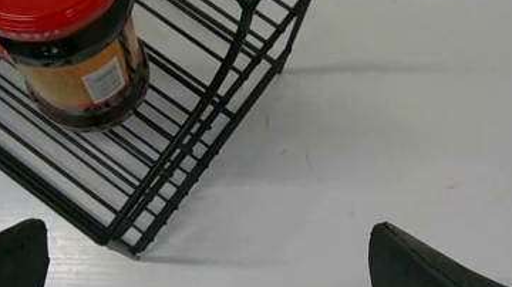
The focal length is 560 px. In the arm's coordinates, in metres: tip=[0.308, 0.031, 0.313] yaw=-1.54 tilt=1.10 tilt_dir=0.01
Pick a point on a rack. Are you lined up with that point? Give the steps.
Rack: pixel (222, 9)
Where the gripper would land if lowered straight down: (208, 273)
Offset right in the image: about 0.010 m
Offset up in the image: about 0.226 m
Image right, in the arm's axes = (cos(yaw), sin(yaw)) = (cos(-1.54), sin(-1.54)) = (0.031, -1.000)
Image up, in the arm's axes = (-sin(yaw), cos(yaw)) = (1.000, 0.031)
Move = offset right * image right + offset up * image up = 0.010 * (0.031, -1.000) + 0.226 * (1.000, 0.031) = (0.226, -0.003) m
Goal = tip + move = (0.308, 0.031) + (0.226, -0.003) = (0.534, 0.028) m
Length of the move = sqrt(0.226^2 + (-0.003)^2) = 0.226 m
Lined up (within 0.02 m)? 0.226 >= 0.02, so no
